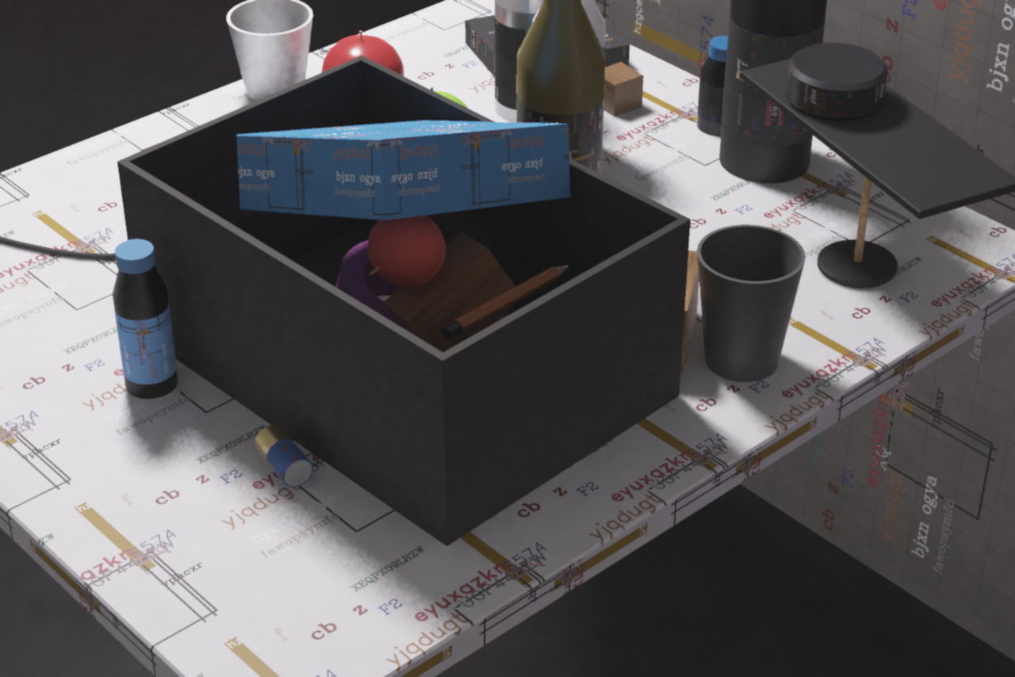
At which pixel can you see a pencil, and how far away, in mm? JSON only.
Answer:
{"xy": [502, 302], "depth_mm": 1498}

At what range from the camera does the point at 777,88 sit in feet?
5.598

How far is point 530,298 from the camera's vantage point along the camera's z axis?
1.665 metres

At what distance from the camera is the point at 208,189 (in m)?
1.632

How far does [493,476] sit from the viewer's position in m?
1.442

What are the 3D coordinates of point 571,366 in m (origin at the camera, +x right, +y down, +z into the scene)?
(0.048, 0.021, 1.454)

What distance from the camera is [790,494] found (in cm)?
238.1

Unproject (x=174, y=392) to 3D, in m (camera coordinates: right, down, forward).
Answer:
(-0.272, 0.044, 1.590)

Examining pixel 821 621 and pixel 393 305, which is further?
pixel 821 621

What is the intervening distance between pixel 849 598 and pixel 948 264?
0.651 metres

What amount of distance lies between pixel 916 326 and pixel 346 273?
49.1 cm

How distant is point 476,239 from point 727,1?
58.8cm

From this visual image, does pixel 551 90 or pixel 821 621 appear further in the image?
pixel 821 621

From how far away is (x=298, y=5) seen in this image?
1.988m

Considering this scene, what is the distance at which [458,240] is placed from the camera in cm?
151.9

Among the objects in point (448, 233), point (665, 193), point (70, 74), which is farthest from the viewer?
point (70, 74)

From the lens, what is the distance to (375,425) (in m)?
1.438

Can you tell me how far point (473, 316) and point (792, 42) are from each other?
481 mm
